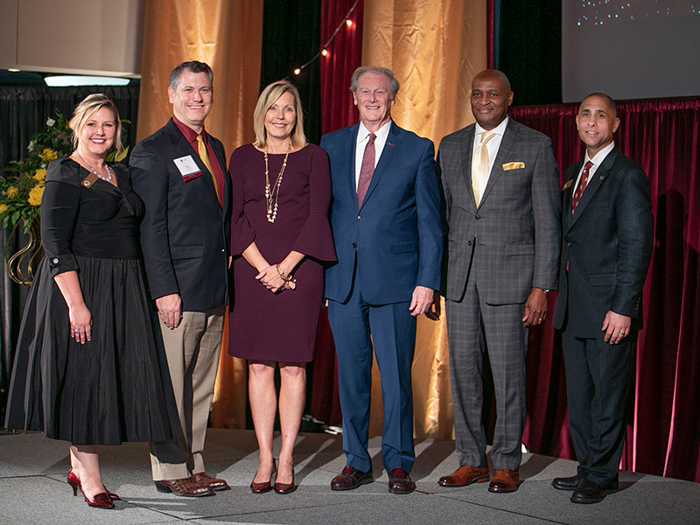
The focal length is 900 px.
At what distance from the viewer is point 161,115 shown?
533 centimetres

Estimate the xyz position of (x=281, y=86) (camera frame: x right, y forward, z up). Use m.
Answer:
(-0.27, 3.49, 0.68)

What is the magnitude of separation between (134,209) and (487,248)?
1389 mm

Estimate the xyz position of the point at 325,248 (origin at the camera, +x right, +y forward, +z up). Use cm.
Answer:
(-10, 347, 6)

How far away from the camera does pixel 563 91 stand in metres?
4.66

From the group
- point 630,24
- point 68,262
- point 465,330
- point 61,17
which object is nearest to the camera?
point 68,262

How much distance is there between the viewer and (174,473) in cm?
346

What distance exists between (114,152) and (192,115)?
5.40 ft

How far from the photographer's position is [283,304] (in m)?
3.49

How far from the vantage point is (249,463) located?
13.6 feet

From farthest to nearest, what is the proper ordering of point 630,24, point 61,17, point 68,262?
point 61,17 > point 630,24 > point 68,262

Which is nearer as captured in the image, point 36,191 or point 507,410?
point 507,410

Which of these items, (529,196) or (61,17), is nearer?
(529,196)

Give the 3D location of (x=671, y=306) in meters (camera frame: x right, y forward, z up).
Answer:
(1.52, 4.27, -0.21)

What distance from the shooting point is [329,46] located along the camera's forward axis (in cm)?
535

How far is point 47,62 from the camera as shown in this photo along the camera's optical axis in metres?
5.47

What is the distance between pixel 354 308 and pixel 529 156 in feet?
3.04

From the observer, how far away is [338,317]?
11.9ft

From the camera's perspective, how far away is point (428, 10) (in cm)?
497

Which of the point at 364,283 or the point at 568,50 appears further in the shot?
the point at 568,50

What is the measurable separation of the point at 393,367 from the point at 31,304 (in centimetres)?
139

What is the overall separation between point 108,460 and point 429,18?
2854 mm

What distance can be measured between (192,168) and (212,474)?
135 cm
